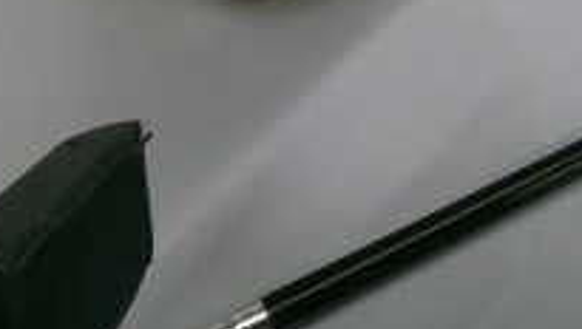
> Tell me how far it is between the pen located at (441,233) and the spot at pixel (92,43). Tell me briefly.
About 3.5 in apart.
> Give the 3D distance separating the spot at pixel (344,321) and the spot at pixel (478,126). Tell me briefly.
2.0 in or so.
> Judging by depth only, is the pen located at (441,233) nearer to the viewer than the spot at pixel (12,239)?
no
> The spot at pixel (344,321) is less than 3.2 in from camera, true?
no
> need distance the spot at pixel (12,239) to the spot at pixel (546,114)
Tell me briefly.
It's about 4.3 in.
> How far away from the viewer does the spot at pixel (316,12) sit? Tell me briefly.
It's 5.7 in away.
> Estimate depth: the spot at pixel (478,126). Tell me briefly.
That's 5.2 in.
